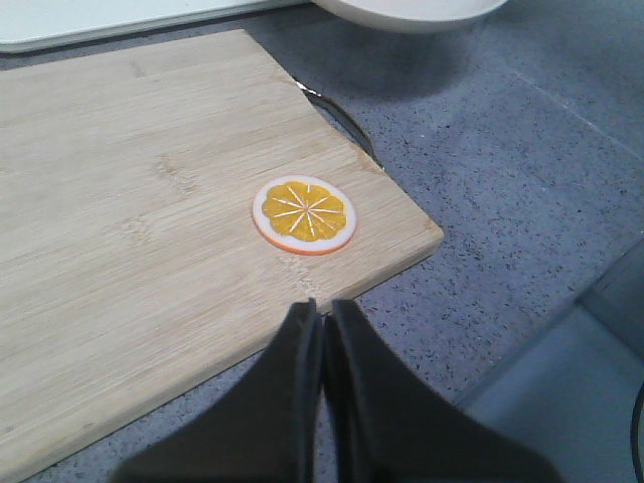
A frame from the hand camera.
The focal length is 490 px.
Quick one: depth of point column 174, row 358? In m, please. Maybe 0.214 m.
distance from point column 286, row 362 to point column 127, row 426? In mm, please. It comes to 149 mm.
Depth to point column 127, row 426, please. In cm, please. 20.6 cm, roughly.
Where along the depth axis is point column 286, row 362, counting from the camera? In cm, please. Maybe 9.1 cm.
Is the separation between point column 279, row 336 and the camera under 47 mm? no
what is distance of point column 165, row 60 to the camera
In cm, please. Somewhere near 35.2 cm.
